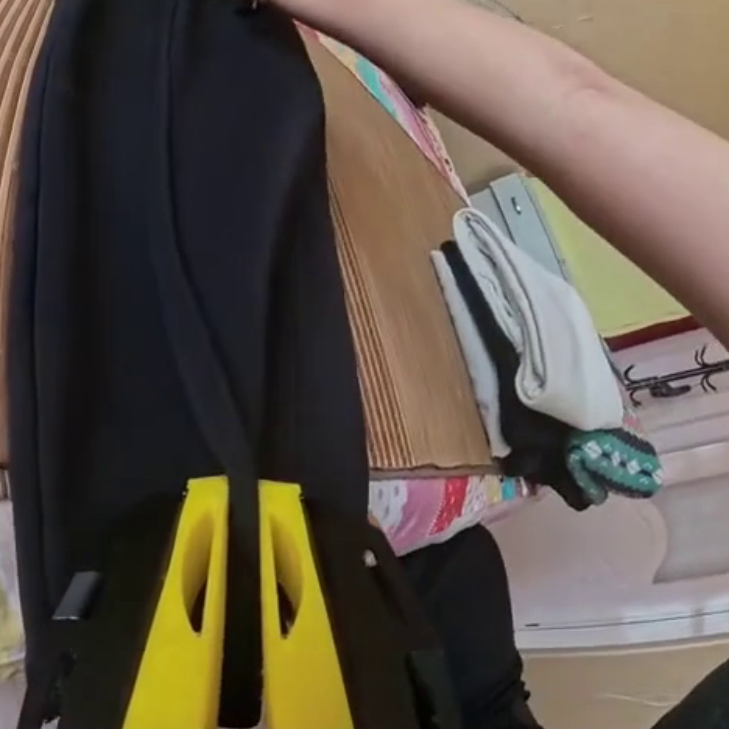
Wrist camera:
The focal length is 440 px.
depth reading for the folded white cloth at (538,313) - 76.2cm
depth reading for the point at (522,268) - 81.7cm
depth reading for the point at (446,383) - 68.2cm
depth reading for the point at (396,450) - 43.7cm
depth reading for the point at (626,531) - 240.4cm
